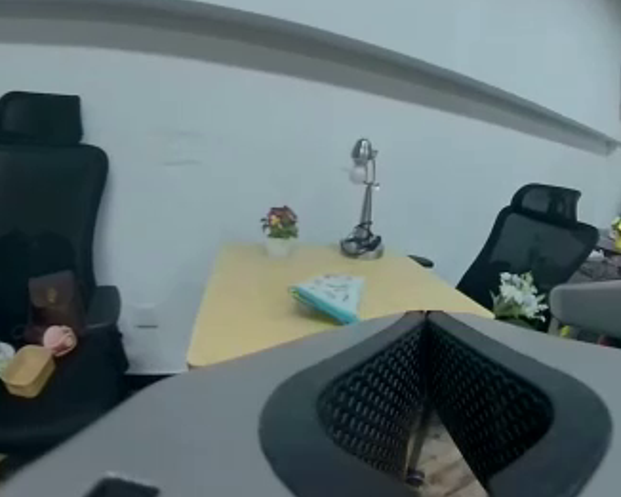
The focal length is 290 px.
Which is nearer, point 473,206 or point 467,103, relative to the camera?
point 467,103

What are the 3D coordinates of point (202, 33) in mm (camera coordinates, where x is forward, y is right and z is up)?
(908, -456, 731)

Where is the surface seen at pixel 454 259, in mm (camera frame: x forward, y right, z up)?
(1506, 787, -96)

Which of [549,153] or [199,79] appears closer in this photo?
[199,79]

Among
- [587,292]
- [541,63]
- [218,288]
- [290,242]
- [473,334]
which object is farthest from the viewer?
[541,63]

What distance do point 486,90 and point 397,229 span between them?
0.89 meters

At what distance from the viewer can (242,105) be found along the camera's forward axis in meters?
1.03

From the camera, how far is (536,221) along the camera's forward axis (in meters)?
1.00

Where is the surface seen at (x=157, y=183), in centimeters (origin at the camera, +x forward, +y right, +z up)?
(106.8, -56.7, 20.5)

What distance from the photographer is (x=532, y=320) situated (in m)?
0.79

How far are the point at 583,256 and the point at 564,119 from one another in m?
1.30

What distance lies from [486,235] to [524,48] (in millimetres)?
1172

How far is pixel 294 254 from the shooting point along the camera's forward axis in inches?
38.45

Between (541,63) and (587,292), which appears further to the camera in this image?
(541,63)

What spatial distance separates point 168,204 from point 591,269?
2.78 m

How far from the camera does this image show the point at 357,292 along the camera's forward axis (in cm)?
63.8

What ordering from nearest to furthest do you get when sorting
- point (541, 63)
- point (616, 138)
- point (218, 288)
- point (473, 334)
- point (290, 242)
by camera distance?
point (473, 334) → point (218, 288) → point (290, 242) → point (541, 63) → point (616, 138)

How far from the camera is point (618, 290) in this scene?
0.303ft

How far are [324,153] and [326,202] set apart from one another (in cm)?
20.8

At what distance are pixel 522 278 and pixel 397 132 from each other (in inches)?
32.80

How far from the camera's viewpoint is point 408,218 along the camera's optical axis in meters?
1.34

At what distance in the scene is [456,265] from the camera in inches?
59.84

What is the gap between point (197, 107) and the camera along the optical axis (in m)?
1.00
